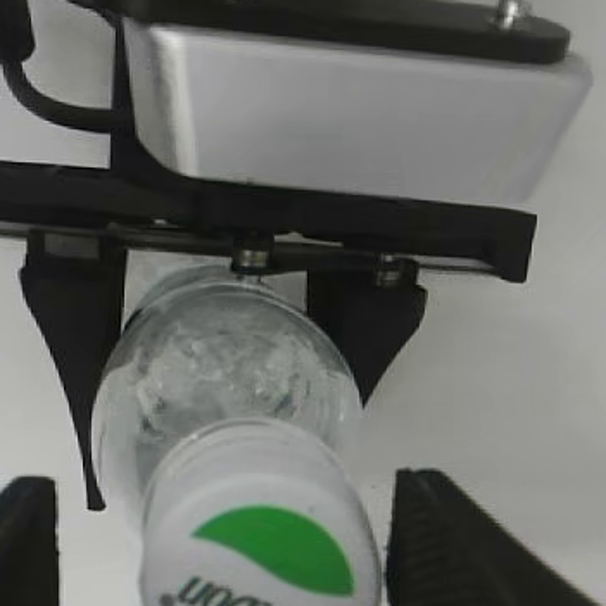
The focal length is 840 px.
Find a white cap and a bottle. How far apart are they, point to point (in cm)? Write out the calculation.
White cap: pixel (261, 572), depth: about 10.0 cm
Bottle: pixel (246, 423), depth: about 11.4 cm
Gap in the image plane: about 1.6 cm
Depth gap = 11.4 - 10.0 = 1.4 cm
Distance = sqrt(gap in the image plane^2 + depth gap^2) = sqrt(1.6^2 + 1.4^2) = 2.1 cm
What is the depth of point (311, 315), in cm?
22.4
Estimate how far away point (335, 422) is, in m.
0.162
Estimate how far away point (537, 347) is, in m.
0.284
